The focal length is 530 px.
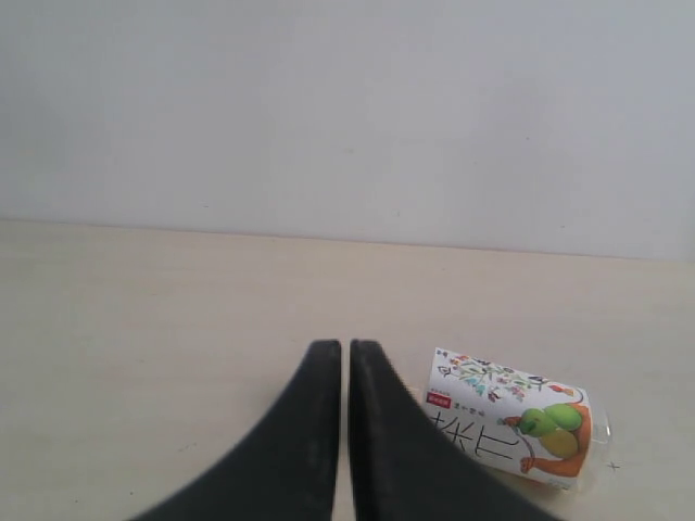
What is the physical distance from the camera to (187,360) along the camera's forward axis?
455 mm

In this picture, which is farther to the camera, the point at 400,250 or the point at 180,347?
the point at 400,250

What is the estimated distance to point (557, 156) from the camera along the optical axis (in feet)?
2.250

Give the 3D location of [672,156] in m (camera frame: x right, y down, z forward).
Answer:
(0.426, -0.104, 0.703)

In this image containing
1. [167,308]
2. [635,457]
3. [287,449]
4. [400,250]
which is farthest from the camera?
[400,250]

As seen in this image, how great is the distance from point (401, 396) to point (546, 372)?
1.533 feet

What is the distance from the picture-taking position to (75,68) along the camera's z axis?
575mm

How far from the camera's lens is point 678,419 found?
1.546 ft

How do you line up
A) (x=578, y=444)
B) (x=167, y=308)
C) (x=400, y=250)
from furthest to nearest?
1. (x=400, y=250)
2. (x=167, y=308)
3. (x=578, y=444)

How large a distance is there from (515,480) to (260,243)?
1.339ft

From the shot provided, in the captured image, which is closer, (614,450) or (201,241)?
(614,450)

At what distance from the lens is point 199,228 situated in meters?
0.682

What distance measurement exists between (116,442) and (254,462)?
349 mm

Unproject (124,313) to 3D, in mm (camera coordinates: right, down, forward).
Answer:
(-208, 72, 506)

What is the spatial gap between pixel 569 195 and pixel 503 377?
406 millimetres

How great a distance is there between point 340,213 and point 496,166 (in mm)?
208

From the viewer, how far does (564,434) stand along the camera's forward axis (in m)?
0.358

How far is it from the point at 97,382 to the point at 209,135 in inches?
12.27

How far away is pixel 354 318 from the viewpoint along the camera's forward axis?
1.801ft

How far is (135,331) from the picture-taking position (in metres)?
0.483

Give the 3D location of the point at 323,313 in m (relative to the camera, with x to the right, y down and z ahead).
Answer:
(-0.023, 0.079, 0.549)

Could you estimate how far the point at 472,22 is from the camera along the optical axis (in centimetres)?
59.4

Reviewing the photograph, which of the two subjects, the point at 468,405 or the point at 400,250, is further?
the point at 400,250
